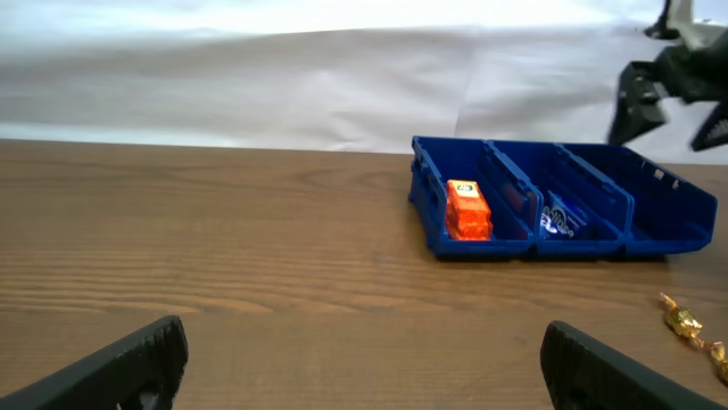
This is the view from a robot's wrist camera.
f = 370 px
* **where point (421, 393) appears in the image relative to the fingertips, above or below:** Below
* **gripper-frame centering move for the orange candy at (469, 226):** Right by 11 centimetres, then down by 13 centimetres
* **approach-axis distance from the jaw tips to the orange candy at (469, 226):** 29 centimetres
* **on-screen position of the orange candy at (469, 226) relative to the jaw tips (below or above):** Above
